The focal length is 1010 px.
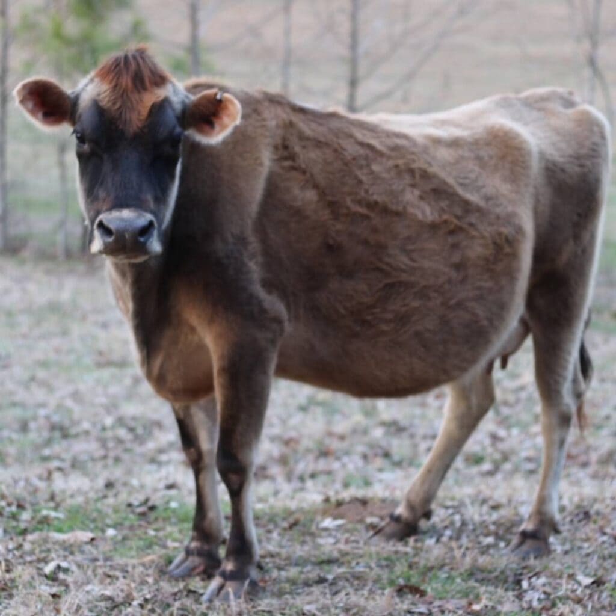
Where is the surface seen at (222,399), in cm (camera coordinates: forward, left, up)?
(555, 47, -50)

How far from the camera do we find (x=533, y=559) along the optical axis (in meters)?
6.39

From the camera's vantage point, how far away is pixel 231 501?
18.7 ft

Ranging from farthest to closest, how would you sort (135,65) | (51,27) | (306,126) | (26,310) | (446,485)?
(51,27) → (26,310) → (446,485) → (306,126) → (135,65)

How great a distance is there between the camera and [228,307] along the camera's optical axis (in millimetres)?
5496

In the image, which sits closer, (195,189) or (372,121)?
(195,189)

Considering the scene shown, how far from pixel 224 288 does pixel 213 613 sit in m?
1.69

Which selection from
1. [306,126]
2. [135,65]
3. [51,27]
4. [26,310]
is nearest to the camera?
[135,65]

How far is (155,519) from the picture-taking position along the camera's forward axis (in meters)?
7.20

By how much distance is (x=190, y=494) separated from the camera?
8133 millimetres

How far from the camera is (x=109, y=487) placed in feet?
26.9

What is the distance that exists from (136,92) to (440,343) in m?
2.54

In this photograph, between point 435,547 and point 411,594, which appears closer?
point 411,594

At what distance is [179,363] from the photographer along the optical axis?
5793 mm

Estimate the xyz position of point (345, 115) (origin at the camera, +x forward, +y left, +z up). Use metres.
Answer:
(6.54, -0.24, 1.24)

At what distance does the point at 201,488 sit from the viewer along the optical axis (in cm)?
627

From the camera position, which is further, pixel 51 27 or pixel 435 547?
pixel 51 27

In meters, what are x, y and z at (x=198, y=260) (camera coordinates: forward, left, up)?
(5.49, 0.59, 0.26)

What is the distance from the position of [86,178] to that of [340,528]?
319cm

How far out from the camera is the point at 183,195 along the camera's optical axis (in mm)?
5562

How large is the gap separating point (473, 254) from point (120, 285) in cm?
225

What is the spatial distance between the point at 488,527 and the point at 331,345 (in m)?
2.04

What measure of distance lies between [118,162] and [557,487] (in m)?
3.93
